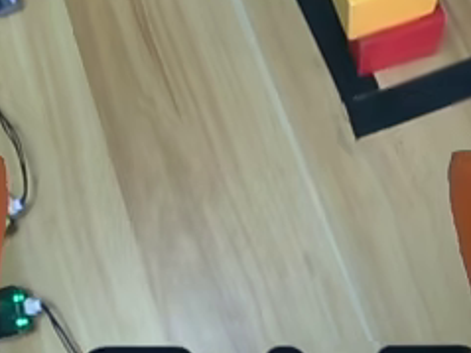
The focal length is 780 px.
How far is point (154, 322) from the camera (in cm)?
37.0
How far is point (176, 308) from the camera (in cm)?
37.0
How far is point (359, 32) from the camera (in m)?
0.340
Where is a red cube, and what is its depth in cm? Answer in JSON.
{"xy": [416, 40], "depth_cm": 36.0}
